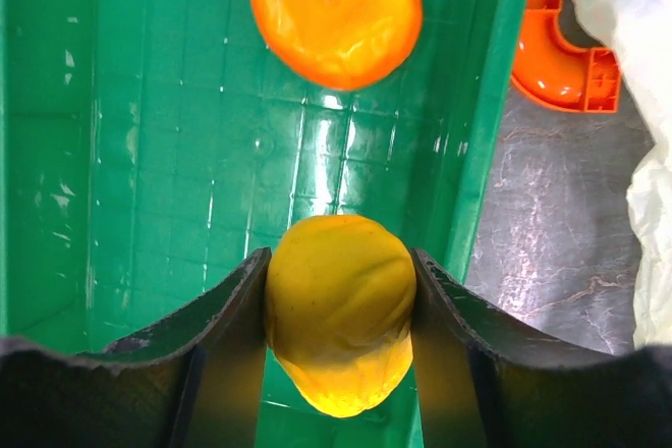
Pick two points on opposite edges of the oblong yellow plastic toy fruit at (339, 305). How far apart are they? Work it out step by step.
Physical size ~ 6.2 cm
Endpoints: (336, 417), (343, 215)
Size in the image = sqrt((343 - 336)**2 + (417 - 215)**2) = 202 px
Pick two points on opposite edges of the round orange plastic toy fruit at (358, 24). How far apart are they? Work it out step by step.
Physical size ~ 7.5 cm
Endpoints: (257, 24), (421, 24)
Size in the image = 421 - 257 = 164 px
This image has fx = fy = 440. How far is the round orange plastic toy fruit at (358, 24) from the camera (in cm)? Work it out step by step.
Distance = focal length * physical size / size in the image = 440 * 7.5 / 164 = 20.1 cm
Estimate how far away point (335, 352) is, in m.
0.117
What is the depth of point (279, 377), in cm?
29.2
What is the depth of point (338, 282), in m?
0.113
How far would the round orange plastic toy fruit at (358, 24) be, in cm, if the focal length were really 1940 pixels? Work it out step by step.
Distance = focal length * physical size / size in the image = 1940 * 7.5 / 164 = 88.7 cm
